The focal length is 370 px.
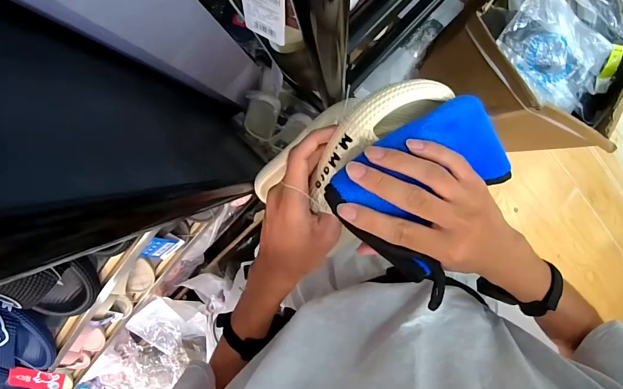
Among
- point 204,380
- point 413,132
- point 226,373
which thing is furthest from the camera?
point 226,373

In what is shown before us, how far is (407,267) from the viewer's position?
11.54 inches

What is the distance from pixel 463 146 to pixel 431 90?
5.6cm

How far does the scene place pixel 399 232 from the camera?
27.2cm

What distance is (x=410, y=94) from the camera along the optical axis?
291mm

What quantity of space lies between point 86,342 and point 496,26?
1.209 metres

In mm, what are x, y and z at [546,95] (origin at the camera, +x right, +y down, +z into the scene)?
(579, -238, 762)

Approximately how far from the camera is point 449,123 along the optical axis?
27.7 centimetres

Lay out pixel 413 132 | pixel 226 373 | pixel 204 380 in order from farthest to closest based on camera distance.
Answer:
pixel 226 373, pixel 204 380, pixel 413 132

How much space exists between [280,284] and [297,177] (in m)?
0.116

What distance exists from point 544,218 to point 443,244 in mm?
1563

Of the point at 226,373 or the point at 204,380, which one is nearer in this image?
the point at 204,380

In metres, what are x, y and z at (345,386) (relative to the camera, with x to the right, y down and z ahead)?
(0.026, 0.160, 0.279)

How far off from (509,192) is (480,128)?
1.464 meters

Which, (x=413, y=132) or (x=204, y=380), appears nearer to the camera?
(x=413, y=132)

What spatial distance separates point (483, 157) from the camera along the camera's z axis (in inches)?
11.25

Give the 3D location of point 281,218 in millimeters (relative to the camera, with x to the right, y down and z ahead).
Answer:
(-27, 22, 330)

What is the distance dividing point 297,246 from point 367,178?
10.7cm

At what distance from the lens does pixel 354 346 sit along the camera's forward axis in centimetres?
33.3

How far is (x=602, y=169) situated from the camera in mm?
1458

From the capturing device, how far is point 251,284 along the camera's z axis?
1.282 ft

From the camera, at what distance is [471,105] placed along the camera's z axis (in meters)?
0.281
